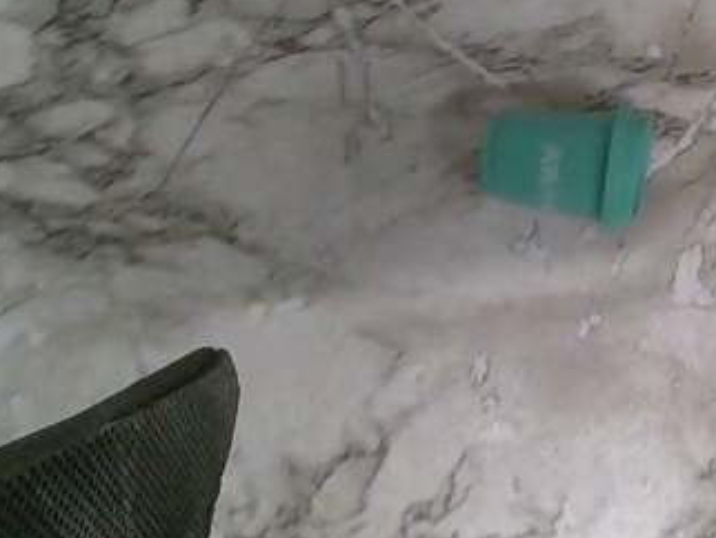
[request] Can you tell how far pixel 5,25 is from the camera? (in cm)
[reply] 28.3cm
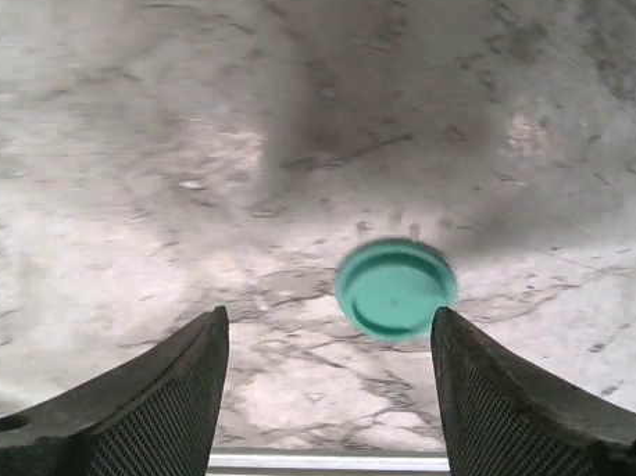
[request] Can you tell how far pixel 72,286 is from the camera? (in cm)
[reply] 18.9cm
